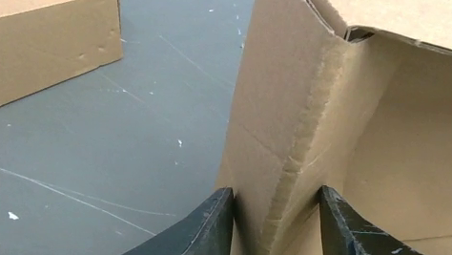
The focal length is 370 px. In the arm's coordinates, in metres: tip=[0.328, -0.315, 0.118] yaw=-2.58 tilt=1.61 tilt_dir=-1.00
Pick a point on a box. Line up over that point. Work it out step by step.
Box: pixel (42, 10)
Spot straight below the gripper: (275, 197)
Gap right in the image ≈ -0.148 m
Gap up in the image ≈ 0.139 m
Image right, in the arm's axes = (cos(yaw), sin(yaw)) = (cos(-2.58), sin(-2.58)) = (-0.846, -0.533)
Image up, in the arm's axes = (-sin(yaw), cos(yaw)) = (0.533, -0.846)
Move = gap right × image right + gap up × image up = -0.148 × (-0.846, -0.533) + 0.139 × (0.533, -0.846) = (0.199, -0.039) m
New position = tip + move = (0.328, -0.315) + (0.199, -0.039) = (0.527, -0.354) m
Distance to move = √(0.199² + (-0.039)²) = 0.203 m
Lined up before the move (within 0.02 m)? 0.203 ≥ 0.02, so no
